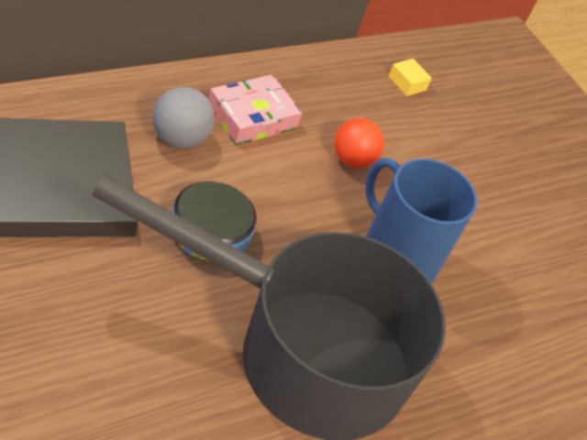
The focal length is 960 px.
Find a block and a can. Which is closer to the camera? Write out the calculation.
Block: at (409, 77), depth ~ 121.0 cm
Can: at (217, 213), depth ~ 96.5 cm
Compare the depths: 96.5 < 121.0
Closer to the camera: can
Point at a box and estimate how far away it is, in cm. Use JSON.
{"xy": [254, 109], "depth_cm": 109.0}
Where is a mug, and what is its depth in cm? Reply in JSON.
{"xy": [430, 199], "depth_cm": 102.0}
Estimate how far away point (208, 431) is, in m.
0.845
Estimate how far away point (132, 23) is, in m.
1.526
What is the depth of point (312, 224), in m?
1.035
